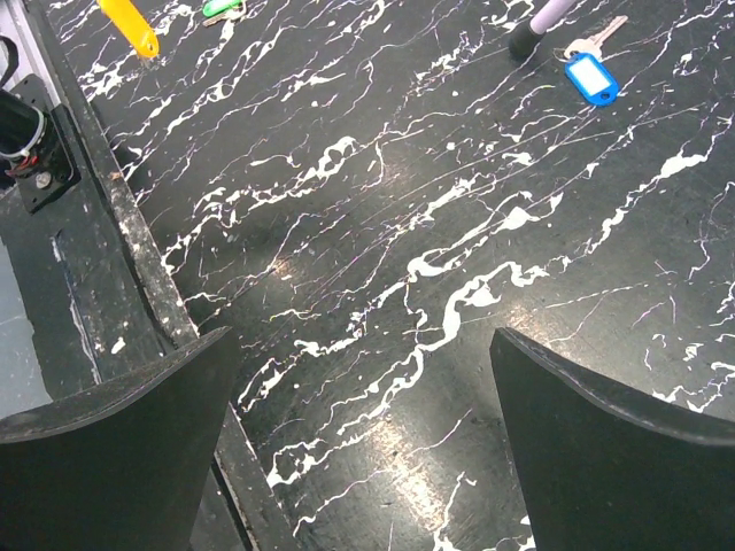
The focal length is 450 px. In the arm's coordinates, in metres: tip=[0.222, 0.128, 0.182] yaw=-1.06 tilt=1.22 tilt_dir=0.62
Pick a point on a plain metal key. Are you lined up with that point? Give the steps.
Plain metal key: pixel (590, 45)
Going straight down, the gripper lands at: (439, 389)
Offset right in the picture ≈ 0.131 m
Offset up in the picture ≈ 0.251 m
Picture right, in the arm's axes = (cos(yaw), sin(yaw)) = (cos(-1.06), sin(-1.06)) = (0.489, -0.872)
Picture up, in the arm's axes = (-sin(yaw), cos(yaw)) = (0.872, 0.489)
Move = offset right × picture right + offset up × picture up = 0.131 × (0.489, -0.872) + 0.251 × (0.872, 0.489) = (0.283, 0.009) m
Goal = tip + move = (0.222, 0.128) + (0.283, 0.009) = (0.505, 0.137) m
Length of the move = √(0.283² + 0.009²) = 0.283 m
Lined up (within 0.02 m)? 0.283 ≥ 0.02, so no
